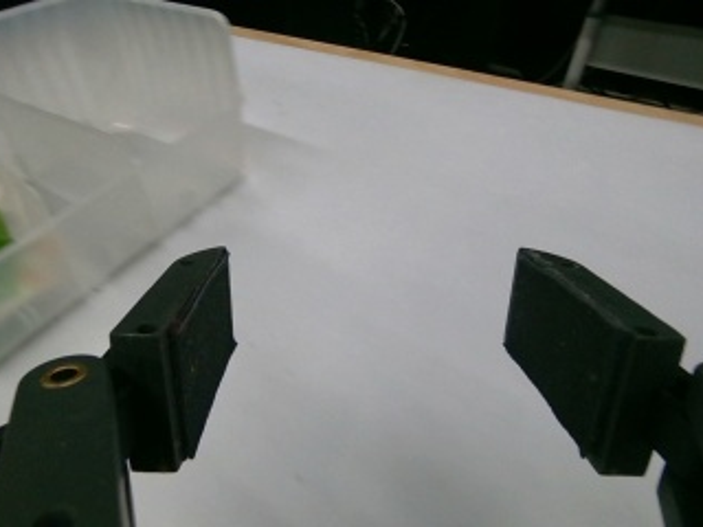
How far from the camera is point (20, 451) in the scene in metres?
0.05

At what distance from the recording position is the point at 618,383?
7.3cm

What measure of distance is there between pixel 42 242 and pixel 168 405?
16.9 cm

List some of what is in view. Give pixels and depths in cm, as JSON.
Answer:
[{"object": "container", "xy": [84, 207], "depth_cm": 20.7}]

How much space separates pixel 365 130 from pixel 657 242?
0.20 metres

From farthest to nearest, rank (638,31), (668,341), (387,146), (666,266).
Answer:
(638,31) > (387,146) > (666,266) > (668,341)

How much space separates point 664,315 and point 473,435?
11.6 cm

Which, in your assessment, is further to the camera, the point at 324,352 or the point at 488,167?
the point at 488,167

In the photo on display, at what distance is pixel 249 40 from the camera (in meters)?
0.48

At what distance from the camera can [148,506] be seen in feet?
0.53

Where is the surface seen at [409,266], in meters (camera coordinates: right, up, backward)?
(0.029, -0.002, -0.247)

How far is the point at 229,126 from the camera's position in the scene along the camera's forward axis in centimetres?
26.5

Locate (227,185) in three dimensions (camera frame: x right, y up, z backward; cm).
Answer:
(-7.6, 4.8, -29.0)

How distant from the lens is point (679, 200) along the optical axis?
29.0cm

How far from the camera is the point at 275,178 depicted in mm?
302

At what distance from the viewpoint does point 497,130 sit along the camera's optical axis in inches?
13.67

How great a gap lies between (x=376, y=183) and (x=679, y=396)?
9.48 inches

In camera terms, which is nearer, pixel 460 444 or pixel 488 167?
pixel 460 444
